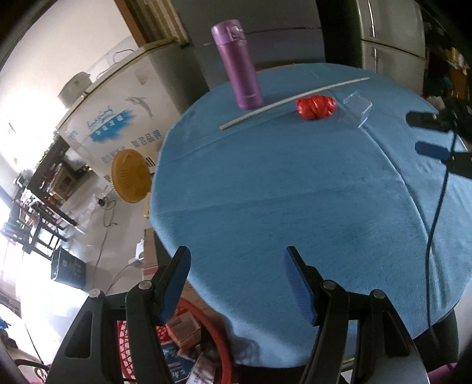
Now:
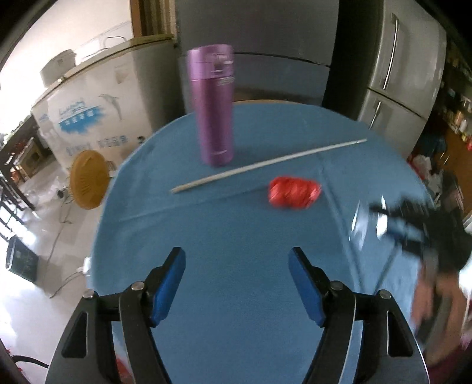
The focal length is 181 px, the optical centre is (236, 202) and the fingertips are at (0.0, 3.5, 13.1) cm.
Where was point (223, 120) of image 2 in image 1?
[247, 70]
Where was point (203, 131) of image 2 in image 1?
[234, 82]
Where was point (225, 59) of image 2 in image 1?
[238, 28]
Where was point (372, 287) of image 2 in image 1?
[406, 168]
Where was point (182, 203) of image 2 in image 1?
[230, 133]
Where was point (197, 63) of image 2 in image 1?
[219, 35]
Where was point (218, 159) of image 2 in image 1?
[251, 102]
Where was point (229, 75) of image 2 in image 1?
[243, 38]
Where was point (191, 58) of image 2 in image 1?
[213, 32]
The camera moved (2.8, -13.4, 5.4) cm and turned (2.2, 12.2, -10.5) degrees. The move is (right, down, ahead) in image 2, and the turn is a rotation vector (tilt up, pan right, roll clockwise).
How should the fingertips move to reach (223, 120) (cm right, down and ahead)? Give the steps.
Match in image 1: (247, 70)
Lens distortion: too large to triangulate
Depth ≈ 26.8 cm
Right of the camera ≈ -2.2 cm
Down from the camera ≈ -13.1 cm
Offset = (right, down, depth) - fingertips = (-2.2, -13.1, 26.8) - (0.0, 3.5, 13.1) = (-2.2, -16.6, 13.7) cm
Between the fingers? no
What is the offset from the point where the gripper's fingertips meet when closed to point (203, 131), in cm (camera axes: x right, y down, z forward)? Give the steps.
Match in image 1: (234, 82)
Lens distortion: too large to triangulate
Depth ≈ 28.2 cm
Right of the camera ≈ -5.5 cm
Down from the camera ≈ -11.8 cm
Offset = (right, down, depth) - fingertips = (-5.5, -11.8, 28.2) - (0.0, 3.5, 13.1) = (-5.5, -15.3, 15.1) cm
Between the fingers? no
